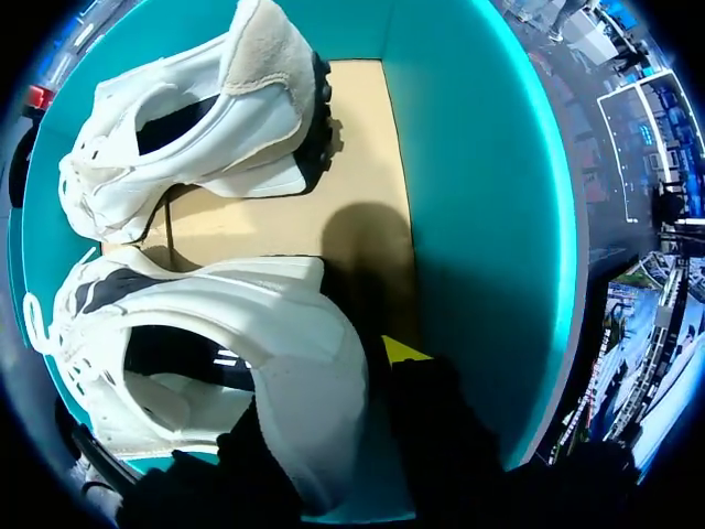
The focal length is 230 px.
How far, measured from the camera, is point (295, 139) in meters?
0.113

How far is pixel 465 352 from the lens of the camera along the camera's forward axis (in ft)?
0.343

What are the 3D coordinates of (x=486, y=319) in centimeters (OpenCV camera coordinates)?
(5.4, 2.7, 8.5)

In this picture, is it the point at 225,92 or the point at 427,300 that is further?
the point at 427,300

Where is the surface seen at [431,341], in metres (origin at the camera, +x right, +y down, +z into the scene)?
(0.054, 0.064, 0.158)

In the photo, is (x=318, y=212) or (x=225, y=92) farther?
(x=318, y=212)

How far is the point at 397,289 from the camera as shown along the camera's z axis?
179 mm

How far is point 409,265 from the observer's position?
17.8 centimetres

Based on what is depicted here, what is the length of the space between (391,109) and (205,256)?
199 mm

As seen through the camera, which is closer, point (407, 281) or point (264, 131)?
point (264, 131)

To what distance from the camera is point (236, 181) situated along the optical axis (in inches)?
5.24

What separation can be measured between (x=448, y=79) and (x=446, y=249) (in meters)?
0.087

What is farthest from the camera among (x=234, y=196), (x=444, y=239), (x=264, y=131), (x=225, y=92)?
(x=234, y=196)

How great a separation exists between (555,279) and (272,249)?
0.566 ft

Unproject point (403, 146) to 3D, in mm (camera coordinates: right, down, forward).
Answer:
(35, -81, 161)

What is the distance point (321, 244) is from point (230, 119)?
0.113m

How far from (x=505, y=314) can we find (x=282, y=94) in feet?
0.404

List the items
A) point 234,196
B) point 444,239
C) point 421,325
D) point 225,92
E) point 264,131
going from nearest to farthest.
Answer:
point 225,92, point 264,131, point 444,239, point 234,196, point 421,325

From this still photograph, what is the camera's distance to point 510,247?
0.066 metres

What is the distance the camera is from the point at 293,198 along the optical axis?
0.169 meters

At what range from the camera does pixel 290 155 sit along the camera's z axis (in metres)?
0.128

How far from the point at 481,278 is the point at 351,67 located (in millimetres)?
200

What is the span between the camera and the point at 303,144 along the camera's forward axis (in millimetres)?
129
